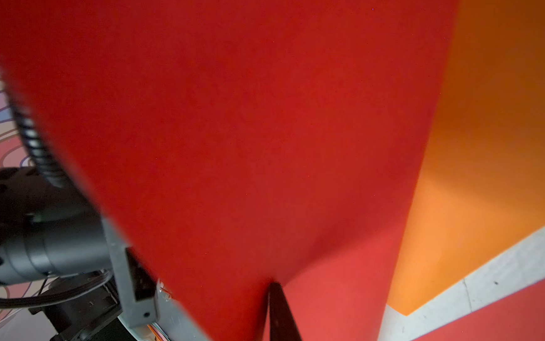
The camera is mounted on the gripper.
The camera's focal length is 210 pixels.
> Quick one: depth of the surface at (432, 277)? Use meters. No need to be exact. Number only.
0.13
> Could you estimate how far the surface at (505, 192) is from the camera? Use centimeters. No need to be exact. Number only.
10
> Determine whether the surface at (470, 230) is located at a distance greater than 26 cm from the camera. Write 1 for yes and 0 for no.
0
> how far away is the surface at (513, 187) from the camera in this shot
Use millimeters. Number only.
97
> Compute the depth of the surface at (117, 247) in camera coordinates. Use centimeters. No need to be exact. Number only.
8
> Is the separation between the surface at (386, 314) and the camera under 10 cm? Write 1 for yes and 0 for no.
0
